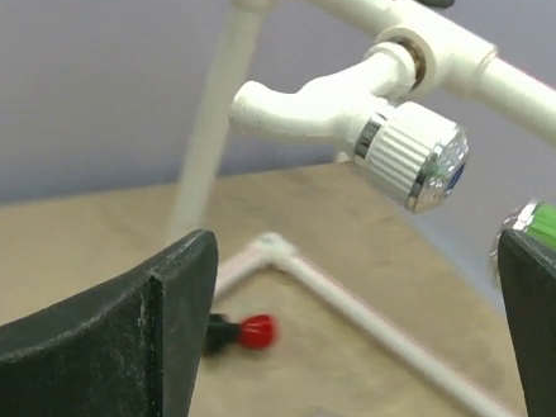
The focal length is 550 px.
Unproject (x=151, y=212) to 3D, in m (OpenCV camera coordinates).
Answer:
(-0.151, 0.004, 0.702)

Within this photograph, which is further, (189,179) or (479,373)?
(479,373)

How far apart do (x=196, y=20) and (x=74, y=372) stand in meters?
0.639

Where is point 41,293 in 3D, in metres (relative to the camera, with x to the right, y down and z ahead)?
(-0.222, 0.080, 0.566)

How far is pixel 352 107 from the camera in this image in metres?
0.210

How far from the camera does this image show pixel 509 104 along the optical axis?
0.274 metres

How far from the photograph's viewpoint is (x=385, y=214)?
83.1cm

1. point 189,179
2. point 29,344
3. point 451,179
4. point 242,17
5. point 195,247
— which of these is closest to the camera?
point 29,344

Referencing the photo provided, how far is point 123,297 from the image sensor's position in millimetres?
101

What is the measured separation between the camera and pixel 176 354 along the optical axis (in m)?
0.122

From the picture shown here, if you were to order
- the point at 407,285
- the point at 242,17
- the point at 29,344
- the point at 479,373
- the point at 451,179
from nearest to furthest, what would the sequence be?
the point at 29,344 → the point at 451,179 → the point at 242,17 → the point at 479,373 → the point at 407,285

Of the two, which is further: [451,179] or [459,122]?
[459,122]

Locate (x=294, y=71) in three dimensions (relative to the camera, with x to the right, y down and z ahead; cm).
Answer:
(2.6, -20.1, 80.8)

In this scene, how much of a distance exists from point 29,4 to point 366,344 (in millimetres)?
492

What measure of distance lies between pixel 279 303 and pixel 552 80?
1.409 ft

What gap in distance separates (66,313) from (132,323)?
1.0 centimetres

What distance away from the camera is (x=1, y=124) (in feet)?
2.056

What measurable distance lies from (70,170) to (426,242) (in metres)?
0.488

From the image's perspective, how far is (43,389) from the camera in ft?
0.245

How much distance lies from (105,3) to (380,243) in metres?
0.455

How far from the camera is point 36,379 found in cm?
7.3

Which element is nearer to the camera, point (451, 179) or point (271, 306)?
point (451, 179)

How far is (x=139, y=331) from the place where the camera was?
0.339 ft
